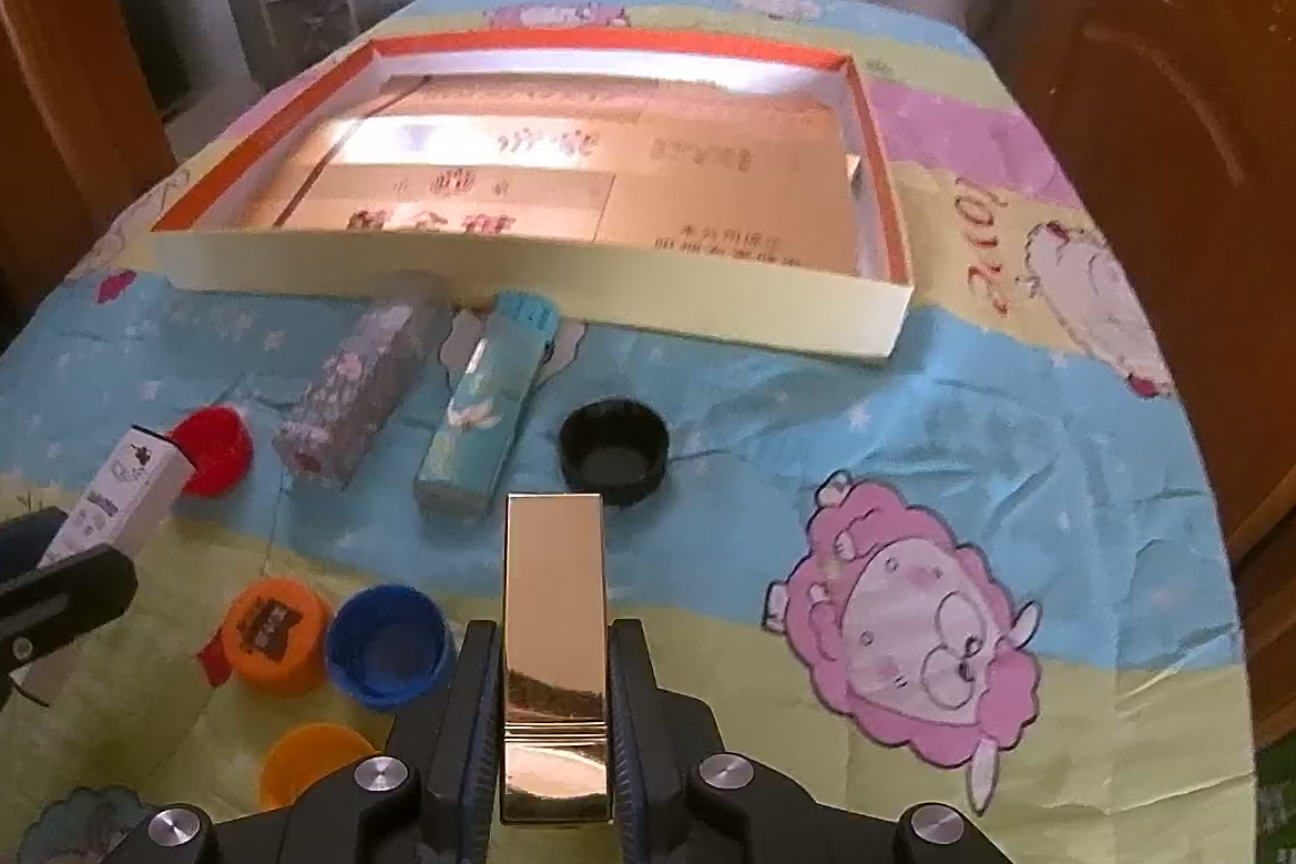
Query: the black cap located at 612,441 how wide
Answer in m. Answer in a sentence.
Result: The estimated width of the black cap located at 612,441 is 0.030 meters.
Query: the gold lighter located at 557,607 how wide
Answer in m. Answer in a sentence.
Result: The estimated width of the gold lighter located at 557,607 is 0.016 meters.
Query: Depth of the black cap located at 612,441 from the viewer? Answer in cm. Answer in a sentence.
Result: Relative to the camera, the black cap located at 612,441 sits at a depth of 19.1 centimeters.
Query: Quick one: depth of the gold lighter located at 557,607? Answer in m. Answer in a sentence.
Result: The camera is separated from the gold lighter located at 557,607 by 0.114 meters.
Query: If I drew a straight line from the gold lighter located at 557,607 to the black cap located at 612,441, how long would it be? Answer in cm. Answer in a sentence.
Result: The Euclidean distance from the gold lighter located at 557,607 to the black cap located at 612,441 measures 8.4 centimeters.
